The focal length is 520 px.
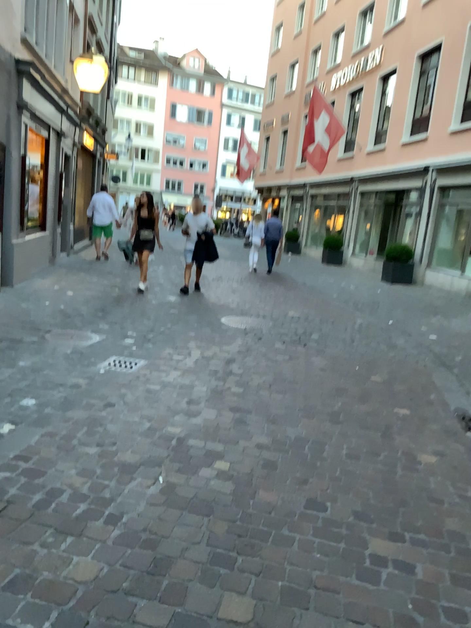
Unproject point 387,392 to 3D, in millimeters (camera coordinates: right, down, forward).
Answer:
(1208, 674, 4129)

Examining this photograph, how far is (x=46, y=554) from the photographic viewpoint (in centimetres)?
186

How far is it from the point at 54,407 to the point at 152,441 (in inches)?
29.2

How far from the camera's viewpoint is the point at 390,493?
2.57 m

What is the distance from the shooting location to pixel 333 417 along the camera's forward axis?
11.5 ft

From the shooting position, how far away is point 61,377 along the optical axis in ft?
12.3

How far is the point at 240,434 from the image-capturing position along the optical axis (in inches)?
121

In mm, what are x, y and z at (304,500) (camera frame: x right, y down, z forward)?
(320, 888, 2402)

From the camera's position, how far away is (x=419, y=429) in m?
3.46

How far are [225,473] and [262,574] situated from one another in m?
0.74

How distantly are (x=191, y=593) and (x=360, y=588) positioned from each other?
1.98ft

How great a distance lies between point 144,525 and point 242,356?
276cm

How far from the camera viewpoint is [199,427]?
3117 millimetres

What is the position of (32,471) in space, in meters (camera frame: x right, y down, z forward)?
(-0.94, 0.76, 2.42)

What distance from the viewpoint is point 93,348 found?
4574 mm

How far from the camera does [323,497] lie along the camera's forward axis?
96.3 inches

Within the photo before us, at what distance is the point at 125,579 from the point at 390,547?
1059mm
